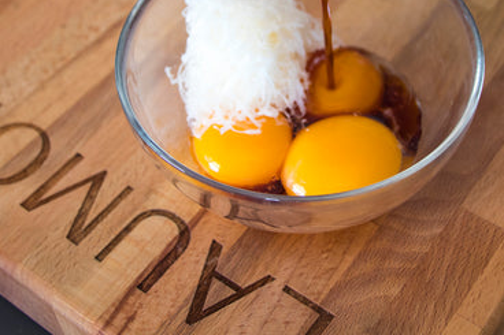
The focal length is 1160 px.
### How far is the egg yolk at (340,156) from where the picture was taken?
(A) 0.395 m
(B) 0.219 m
A

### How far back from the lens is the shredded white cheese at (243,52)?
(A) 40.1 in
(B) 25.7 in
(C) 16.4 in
C

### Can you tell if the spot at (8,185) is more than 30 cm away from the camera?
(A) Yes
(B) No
A

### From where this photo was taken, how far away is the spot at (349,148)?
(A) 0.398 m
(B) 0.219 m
A

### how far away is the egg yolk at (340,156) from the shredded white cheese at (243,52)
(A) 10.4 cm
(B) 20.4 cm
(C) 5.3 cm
C

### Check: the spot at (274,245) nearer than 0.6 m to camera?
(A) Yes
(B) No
A

